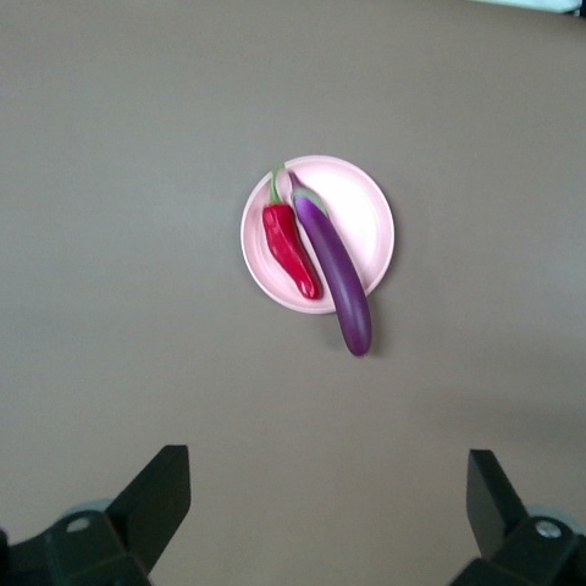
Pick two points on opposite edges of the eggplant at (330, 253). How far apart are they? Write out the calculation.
Real size ≈ 22.4 cm
Opposite edges: (305, 186), (368, 350)
Apparent size = √((368 − 305)² + (350 − 186)²) = 176 px
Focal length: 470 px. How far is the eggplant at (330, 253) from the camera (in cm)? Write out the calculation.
Depth = focal length × real size ÷ apparent size = 470 × 22.4 ÷ 176 = 59.8 cm
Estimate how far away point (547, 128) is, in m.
0.60
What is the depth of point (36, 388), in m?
0.67
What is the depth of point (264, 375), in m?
0.65
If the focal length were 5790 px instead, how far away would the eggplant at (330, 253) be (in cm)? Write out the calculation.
Depth = focal length × real size ÷ apparent size = 5790 × 22.4 ÷ 176 = 736.9 cm
